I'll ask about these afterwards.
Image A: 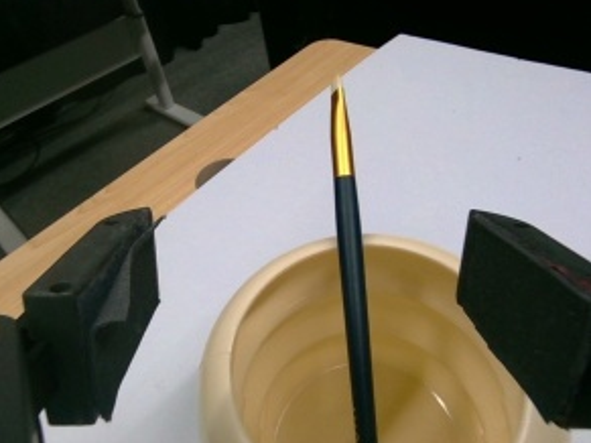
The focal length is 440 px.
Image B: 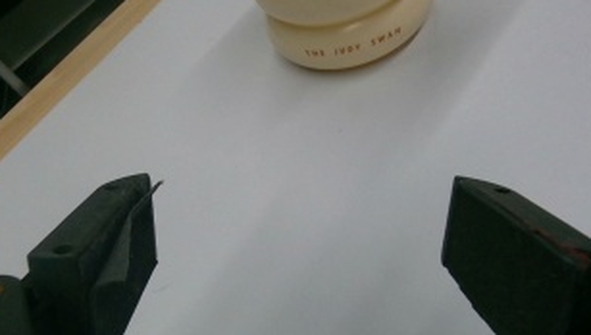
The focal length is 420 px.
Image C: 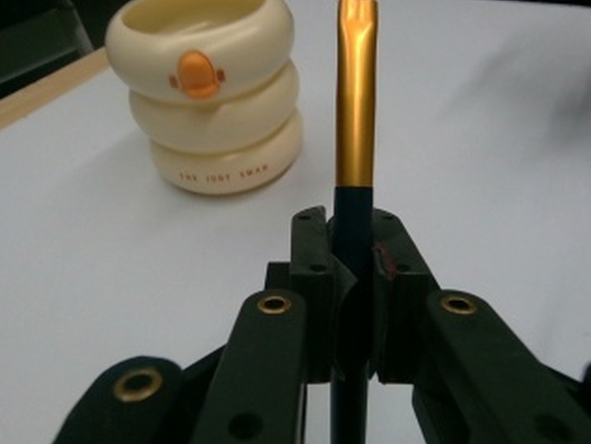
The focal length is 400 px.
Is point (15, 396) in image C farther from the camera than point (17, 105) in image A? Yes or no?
No

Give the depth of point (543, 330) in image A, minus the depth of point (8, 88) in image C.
-152.8 cm

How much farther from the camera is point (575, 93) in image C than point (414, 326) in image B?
14.1 cm

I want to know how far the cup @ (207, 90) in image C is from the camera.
19.5 cm

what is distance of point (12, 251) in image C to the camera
24.2 cm

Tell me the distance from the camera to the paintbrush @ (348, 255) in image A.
13.9 cm

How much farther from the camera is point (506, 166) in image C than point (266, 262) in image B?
6.0 cm

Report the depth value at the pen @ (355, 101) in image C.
8.5 cm

